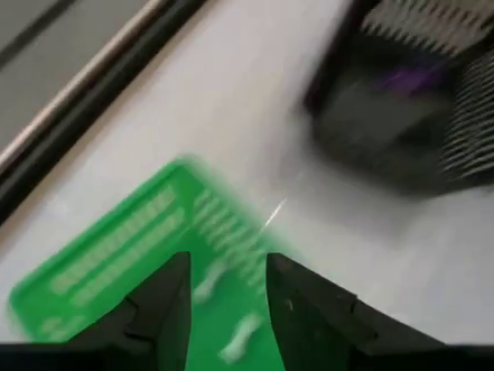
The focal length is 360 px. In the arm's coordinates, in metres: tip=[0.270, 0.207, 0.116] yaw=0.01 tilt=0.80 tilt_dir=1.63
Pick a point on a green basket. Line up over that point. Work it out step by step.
Green basket: pixel (179, 214)
Going straight down, the gripper lands at: (227, 322)
Gap right in the image ≈ -0.025 m
Gap up in the image ≈ 0.057 m
Image right, in the arm's axes = (cos(yaw), sin(yaw)) = (cos(0.01), sin(0.01)) = (1.000, 0.010)
Image up, in the arm's axes = (-sin(yaw), cos(yaw)) = (-0.010, 1.000)
Move = gap right × image right + gap up × image up = -0.025 × (1.000, 0.010) + 0.057 × (-0.010, 1.000) = (-0.026, 0.057) m
New position = tip + move = (0.270, 0.207) + (-0.026, 0.057) = (0.244, 0.264) m
Length of the move = √((-0.026)² + 0.057²) = 0.063 m
Lined up before moving (within 0.02 m)? 0.063 ≥ 0.02, so no
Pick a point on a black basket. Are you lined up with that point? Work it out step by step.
Black basket: pixel (413, 94)
Going straight down, the gripper lands at: (227, 322)
Gap right in the image ≈ 0.144 m
Gap up in the image ≈ 0.157 m
Image right, in the arm's axes = (cos(yaw), sin(yaw)) = (cos(0.01), sin(0.01)) = (1.000, 0.010)
Image up, in the arm's axes = (-sin(yaw), cos(yaw)) = (-0.010, 1.000)
Move = gap right × image right + gap up × image up = 0.144 × (1.000, 0.010) + 0.157 × (-0.010, 1.000) = (0.142, 0.158) m
New position = tip + move = (0.270, 0.207) + (0.142, 0.158) = (0.412, 0.365) m
Length of the move = √(0.142² + 0.158²) = 0.212 m
Lined up (within 0.02 m)? 0.212 ≥ 0.02, so no
